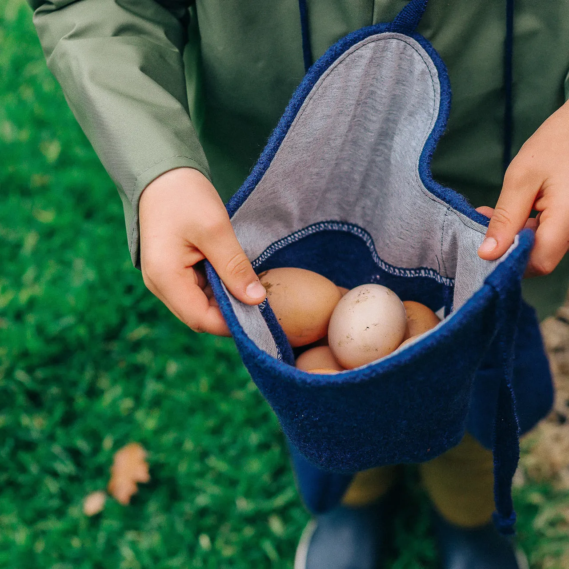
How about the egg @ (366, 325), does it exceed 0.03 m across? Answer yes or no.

yes

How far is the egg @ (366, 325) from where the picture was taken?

Roughly 53.1 cm from the viewpoint.

